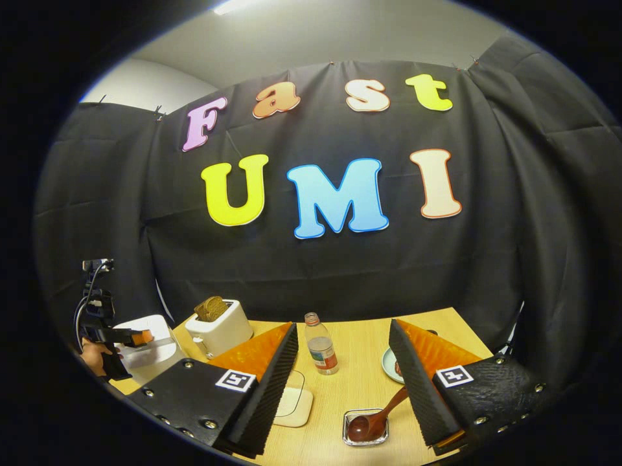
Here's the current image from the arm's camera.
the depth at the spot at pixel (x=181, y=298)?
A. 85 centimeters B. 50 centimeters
A.
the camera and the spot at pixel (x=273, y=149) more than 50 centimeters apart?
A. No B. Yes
B.
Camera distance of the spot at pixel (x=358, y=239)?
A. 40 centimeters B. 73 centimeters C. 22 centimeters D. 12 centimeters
B.
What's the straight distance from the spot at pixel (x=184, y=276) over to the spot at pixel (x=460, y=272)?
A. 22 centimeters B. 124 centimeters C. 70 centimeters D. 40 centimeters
B.
